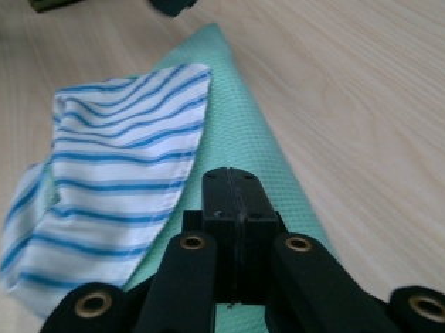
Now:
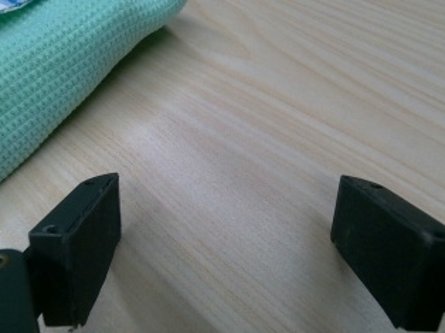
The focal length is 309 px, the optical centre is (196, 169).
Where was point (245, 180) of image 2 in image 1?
out of view
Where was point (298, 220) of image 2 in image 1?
out of view
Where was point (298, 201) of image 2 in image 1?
out of view
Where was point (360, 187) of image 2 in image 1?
on the gripper
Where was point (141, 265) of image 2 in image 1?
out of view
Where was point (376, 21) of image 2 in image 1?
out of view
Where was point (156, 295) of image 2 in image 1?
out of view
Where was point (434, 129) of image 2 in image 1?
out of view
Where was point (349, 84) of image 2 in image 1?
out of view
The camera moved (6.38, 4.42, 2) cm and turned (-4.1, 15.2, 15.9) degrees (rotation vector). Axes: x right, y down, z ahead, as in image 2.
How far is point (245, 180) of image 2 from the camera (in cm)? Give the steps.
In image 1: out of view, so can't triangulate
Depth ~ 11.6 cm
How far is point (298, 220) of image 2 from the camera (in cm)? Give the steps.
In image 1: out of view, so can't triangulate
Depth ~ 10.8 cm
